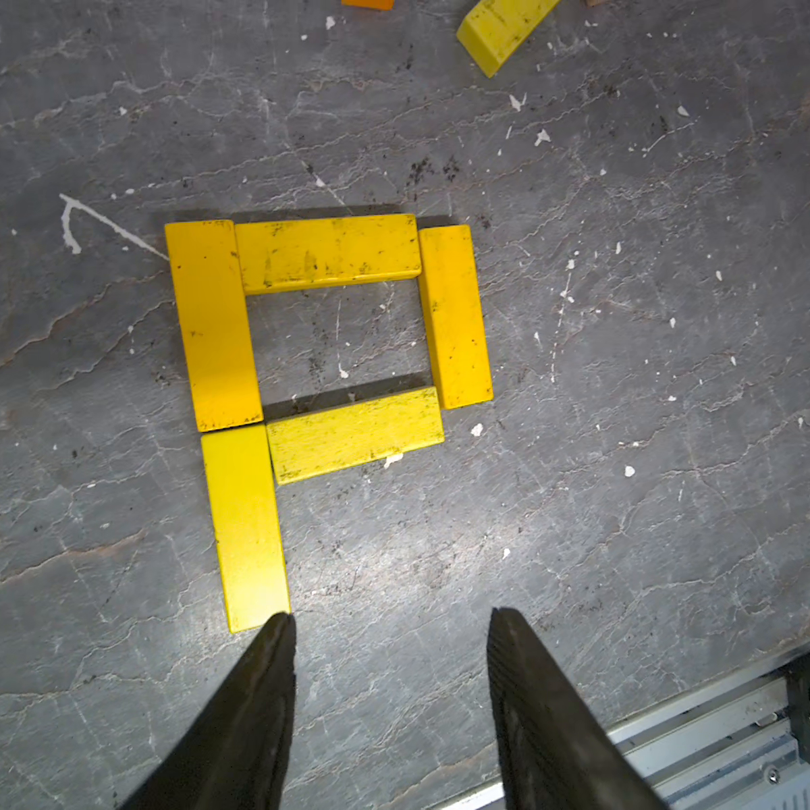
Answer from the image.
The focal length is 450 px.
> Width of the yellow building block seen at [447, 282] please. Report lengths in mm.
Approx. 32 millimeters.
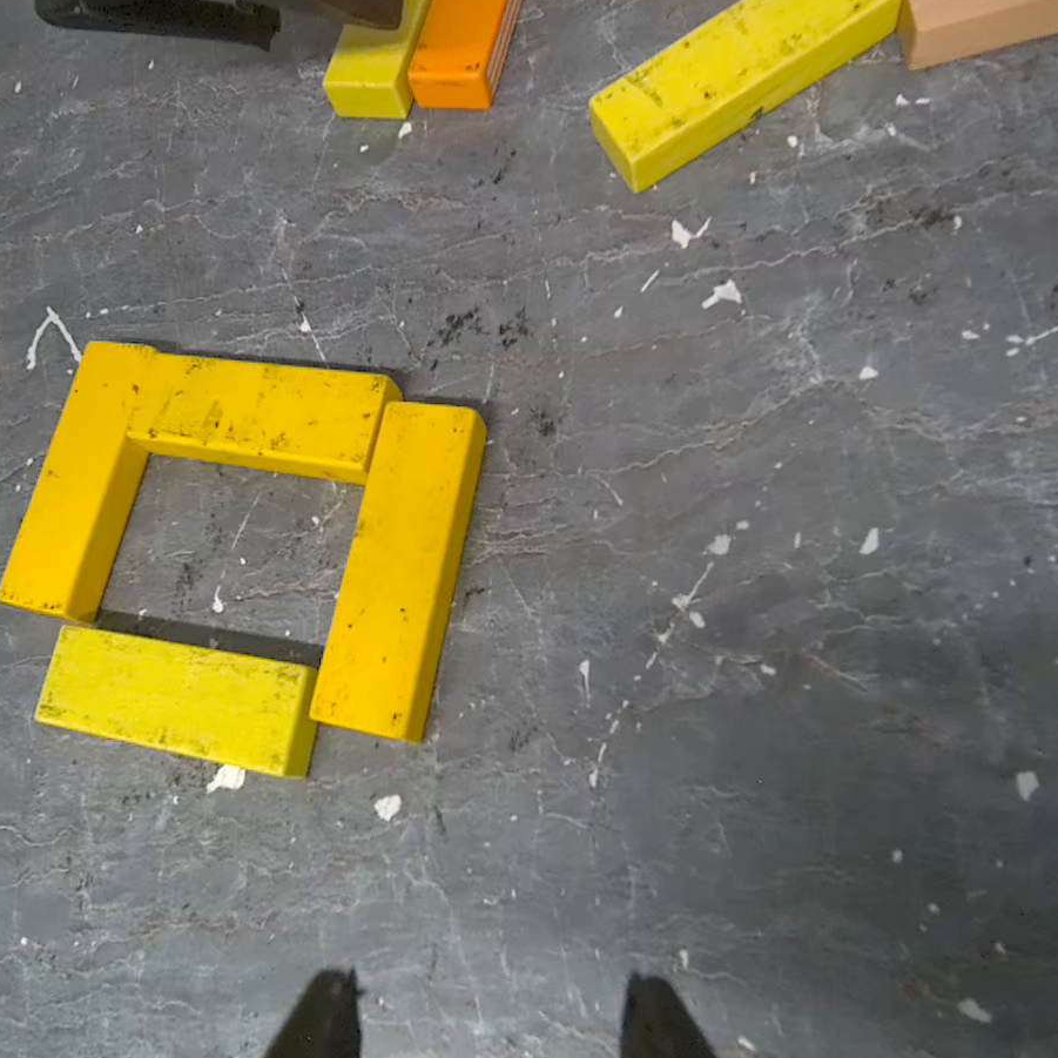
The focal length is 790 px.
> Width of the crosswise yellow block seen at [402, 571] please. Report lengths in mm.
Approx. 33 millimeters.
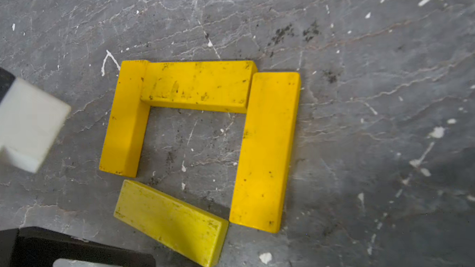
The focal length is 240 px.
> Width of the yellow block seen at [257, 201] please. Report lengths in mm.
Approx. 30 millimeters.
